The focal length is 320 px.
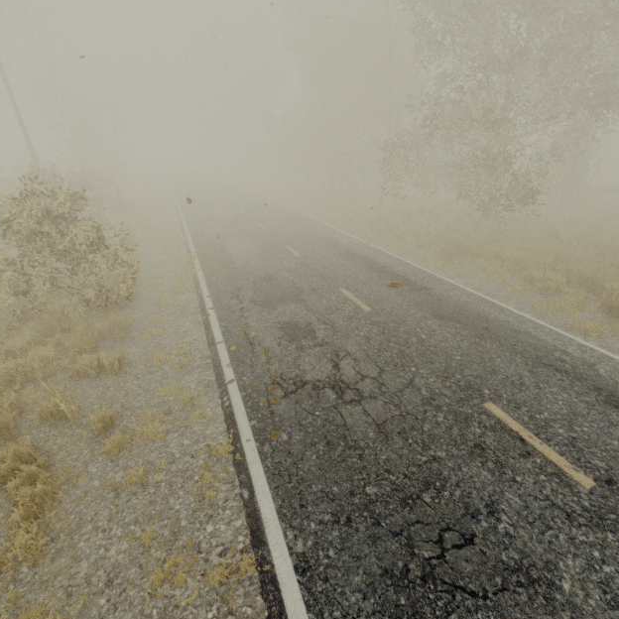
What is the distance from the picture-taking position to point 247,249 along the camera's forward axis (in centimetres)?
1286

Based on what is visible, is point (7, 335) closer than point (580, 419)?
No

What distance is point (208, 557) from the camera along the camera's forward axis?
339 cm

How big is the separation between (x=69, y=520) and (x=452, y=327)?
7266 mm

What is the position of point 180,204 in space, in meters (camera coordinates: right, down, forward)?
(-9.75, -7.89, 23.90)

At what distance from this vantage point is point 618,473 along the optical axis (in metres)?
3.94

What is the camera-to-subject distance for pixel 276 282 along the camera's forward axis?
9685mm

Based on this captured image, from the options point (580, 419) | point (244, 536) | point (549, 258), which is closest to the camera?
point (244, 536)

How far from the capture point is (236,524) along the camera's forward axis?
3657mm

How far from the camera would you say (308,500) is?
3.75 m

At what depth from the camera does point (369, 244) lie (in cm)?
1387

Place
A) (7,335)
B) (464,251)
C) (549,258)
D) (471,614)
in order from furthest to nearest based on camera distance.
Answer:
(464,251) > (549,258) > (7,335) > (471,614)

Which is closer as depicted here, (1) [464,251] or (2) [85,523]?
(2) [85,523]

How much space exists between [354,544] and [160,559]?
207 cm

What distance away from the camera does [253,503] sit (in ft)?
12.4

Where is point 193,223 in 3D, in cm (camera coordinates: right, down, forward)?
(-645, -479, 1771)

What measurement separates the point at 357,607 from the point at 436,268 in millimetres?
10528

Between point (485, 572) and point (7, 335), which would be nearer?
point (485, 572)

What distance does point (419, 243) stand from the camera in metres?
14.2

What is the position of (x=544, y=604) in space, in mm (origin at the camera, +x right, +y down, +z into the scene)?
(2088, 2626, 2832)

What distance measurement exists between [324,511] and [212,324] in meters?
5.04

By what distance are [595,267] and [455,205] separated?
39.7 feet
